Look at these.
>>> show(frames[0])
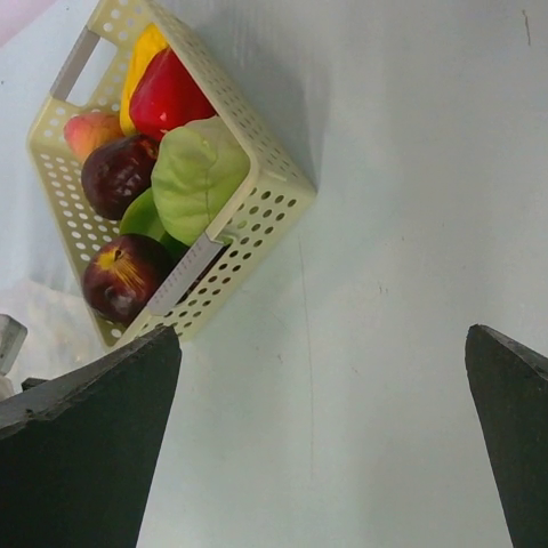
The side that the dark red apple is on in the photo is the left.
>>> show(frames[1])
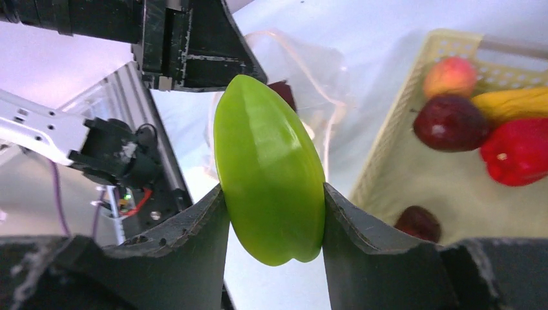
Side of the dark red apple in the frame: right.
